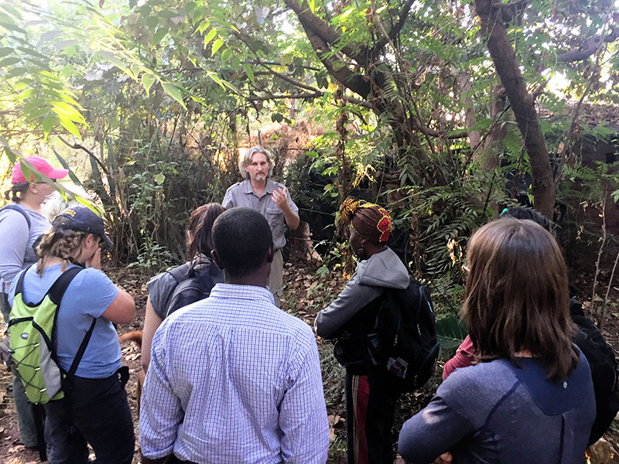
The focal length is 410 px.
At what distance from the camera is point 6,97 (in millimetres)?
2074

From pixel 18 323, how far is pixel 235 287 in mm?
1428

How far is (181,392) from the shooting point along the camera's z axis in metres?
1.41

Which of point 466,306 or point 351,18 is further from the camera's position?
point 351,18

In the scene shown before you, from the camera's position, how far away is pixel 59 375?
6.85 feet

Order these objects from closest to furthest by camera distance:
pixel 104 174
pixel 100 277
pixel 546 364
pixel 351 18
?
pixel 546 364 → pixel 100 277 → pixel 351 18 → pixel 104 174

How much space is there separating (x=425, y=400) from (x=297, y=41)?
404cm

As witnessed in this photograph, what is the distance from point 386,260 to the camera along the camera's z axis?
7.57 feet

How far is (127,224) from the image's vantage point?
24.0ft

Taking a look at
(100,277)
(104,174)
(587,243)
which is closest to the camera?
(100,277)

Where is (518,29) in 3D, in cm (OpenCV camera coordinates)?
(167, -162, 332)

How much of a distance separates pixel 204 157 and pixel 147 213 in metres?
1.44

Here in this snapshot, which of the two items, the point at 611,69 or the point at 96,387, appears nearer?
the point at 96,387

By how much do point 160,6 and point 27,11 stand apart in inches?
57.1

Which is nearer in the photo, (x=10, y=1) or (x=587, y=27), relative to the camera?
(x=10, y=1)

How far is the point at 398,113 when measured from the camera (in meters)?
3.86

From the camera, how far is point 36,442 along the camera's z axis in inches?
126

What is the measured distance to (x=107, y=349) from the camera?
2.25 m

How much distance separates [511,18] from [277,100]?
3611 millimetres

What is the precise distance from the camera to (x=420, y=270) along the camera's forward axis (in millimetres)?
4016

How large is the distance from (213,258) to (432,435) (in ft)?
3.08

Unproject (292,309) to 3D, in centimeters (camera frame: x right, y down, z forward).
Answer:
(-24, 108, 576)

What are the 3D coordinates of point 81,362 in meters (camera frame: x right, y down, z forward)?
(-1.18, 0.68, 2.15)
